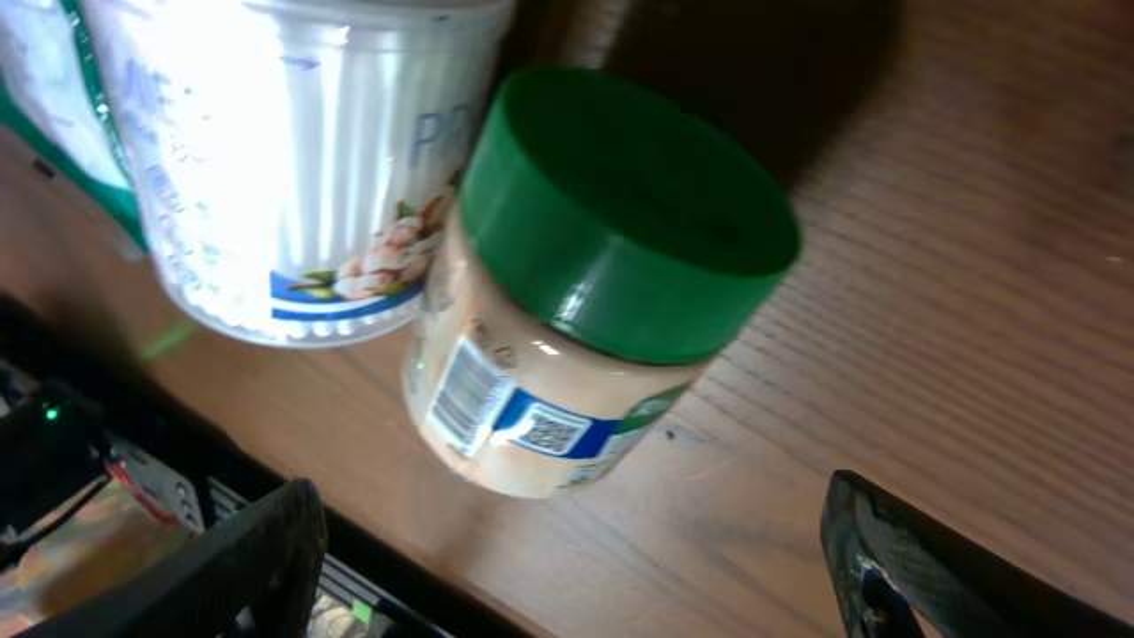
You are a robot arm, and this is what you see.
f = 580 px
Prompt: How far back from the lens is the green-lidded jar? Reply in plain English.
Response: Its depth is about 90 mm.

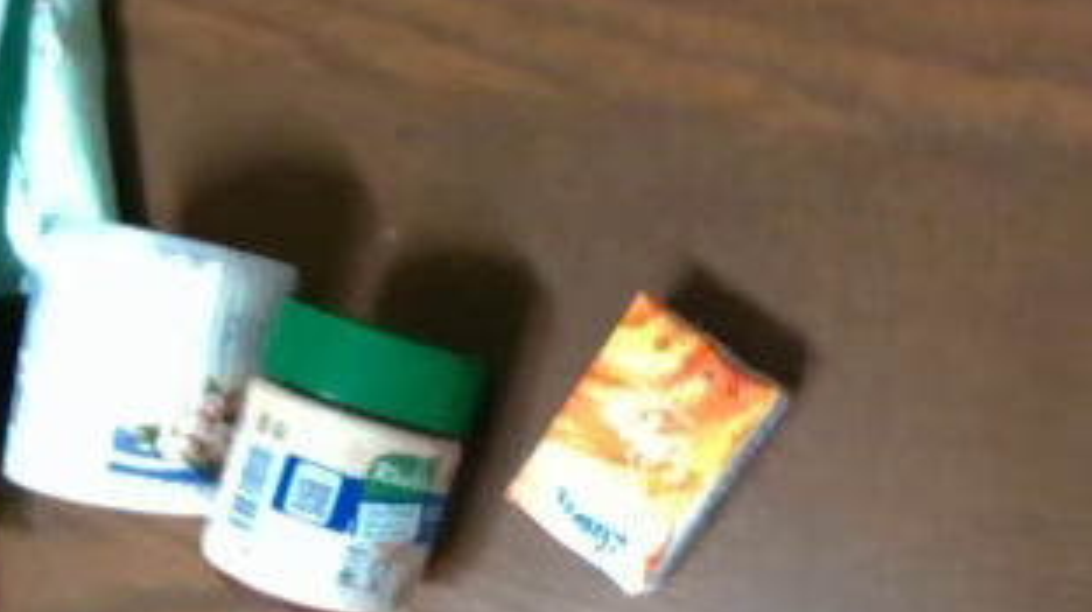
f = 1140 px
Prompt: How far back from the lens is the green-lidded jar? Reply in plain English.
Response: Its depth is about 317 mm.

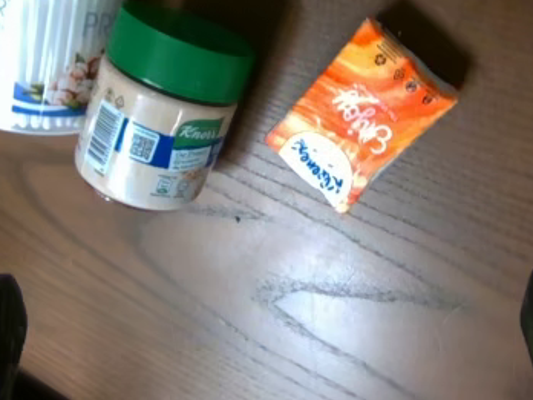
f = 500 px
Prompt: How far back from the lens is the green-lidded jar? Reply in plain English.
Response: Its depth is about 204 mm.

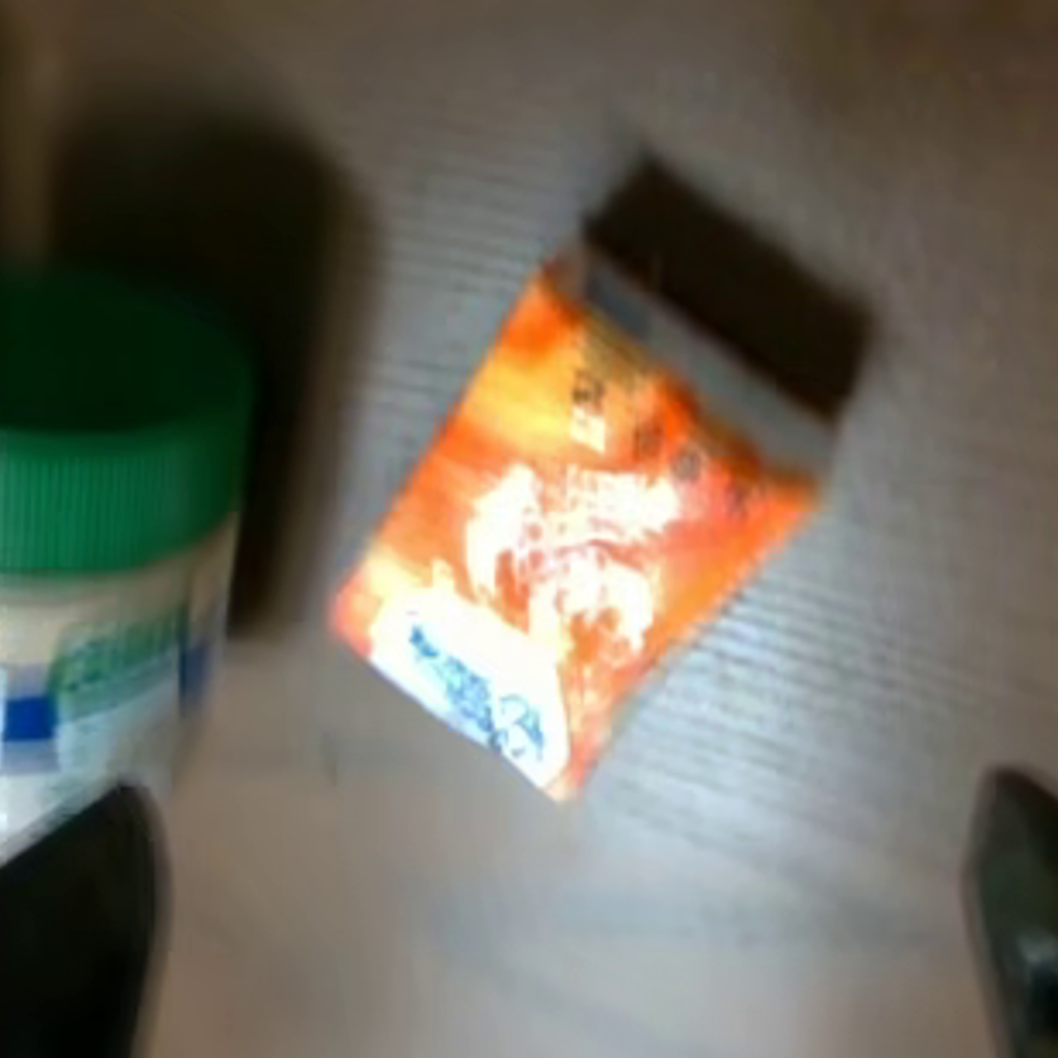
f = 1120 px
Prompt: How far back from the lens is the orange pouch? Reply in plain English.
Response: Its depth is about 154 mm.

